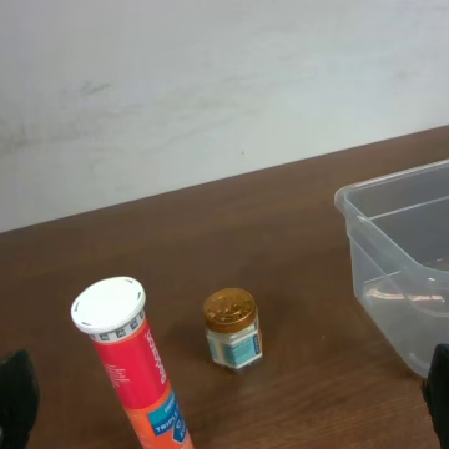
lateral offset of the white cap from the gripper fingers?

left 0.054 metres

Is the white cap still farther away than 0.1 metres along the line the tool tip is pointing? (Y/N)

N

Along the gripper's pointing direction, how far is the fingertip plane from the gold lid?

0.167 metres

